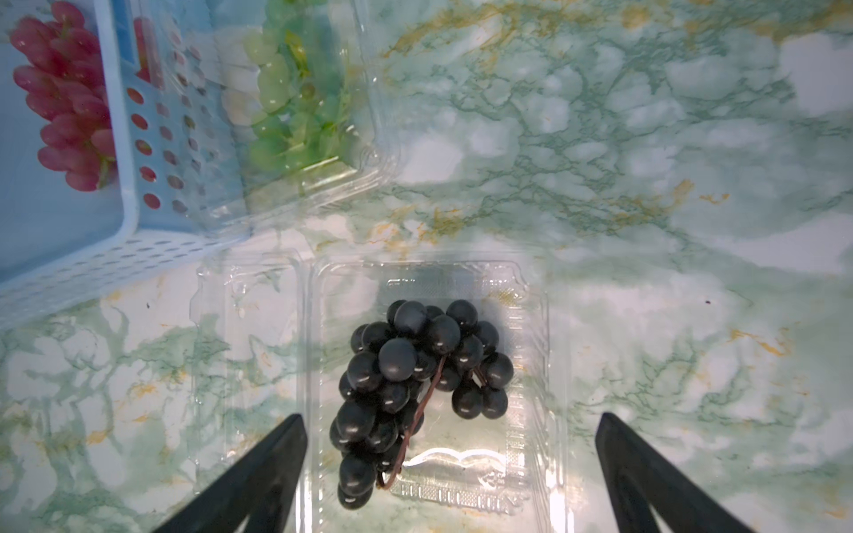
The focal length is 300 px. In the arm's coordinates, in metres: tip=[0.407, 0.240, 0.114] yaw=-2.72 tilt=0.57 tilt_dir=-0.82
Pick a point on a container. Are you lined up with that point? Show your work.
Container: pixel (490, 467)
Where the gripper would land: (469, 371)
Gap right in the picture: about 0.009 m
Gap up in the picture: about -0.063 m
Picture right, in the arm's axes = (cos(yaw), sin(yaw)) = (cos(-2.72), sin(-2.72)) = (-0.912, -0.409)
Picture up, in the arm's axes = (-sin(yaw), cos(yaw)) = (0.409, -0.912)
Move = gap right * picture right + gap up * picture up = 0.009 * (-0.912, -0.409) + (-0.063) * (0.409, -0.912) = (-0.034, 0.054) m
Goal = tip + move = (0.407, 0.240) + (-0.034, 0.054) = (0.373, 0.294) m
Distance to move = sqrt((-0.034)^2 + 0.054^2) = 0.064 m
Lined up (within 0.02 m)? 0.064 >= 0.02, so no
